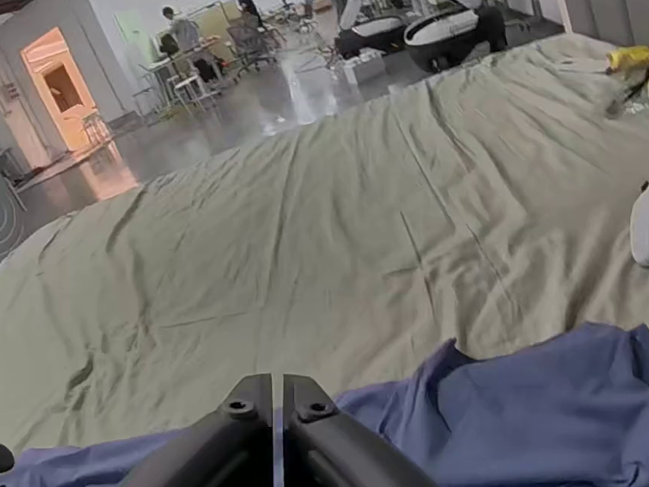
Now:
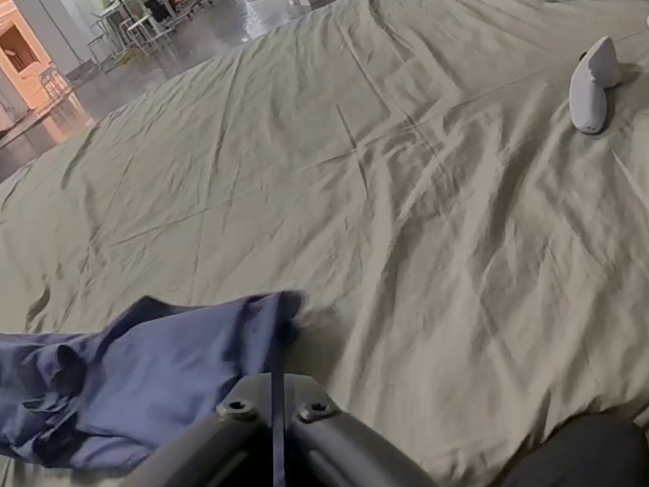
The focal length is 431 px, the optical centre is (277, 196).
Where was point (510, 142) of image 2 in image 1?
[573, 272]
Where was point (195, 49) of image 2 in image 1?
[240, 115]
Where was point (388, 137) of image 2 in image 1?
[454, 255]
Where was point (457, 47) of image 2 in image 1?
[519, 162]
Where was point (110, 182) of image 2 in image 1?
[161, 256]
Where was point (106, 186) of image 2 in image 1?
[155, 259]
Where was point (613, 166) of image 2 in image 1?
out of view
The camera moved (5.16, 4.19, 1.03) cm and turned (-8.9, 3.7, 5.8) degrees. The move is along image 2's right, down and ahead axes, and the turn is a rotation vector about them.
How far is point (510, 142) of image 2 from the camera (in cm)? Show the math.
Match in image 1: (573, 272)
Lens distortion: too large to triangulate
Depth ~ 38.8 cm
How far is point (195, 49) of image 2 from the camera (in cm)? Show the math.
Match in image 1: (240, 115)
Lens distortion: too large to triangulate
Depth ~ 420.2 cm
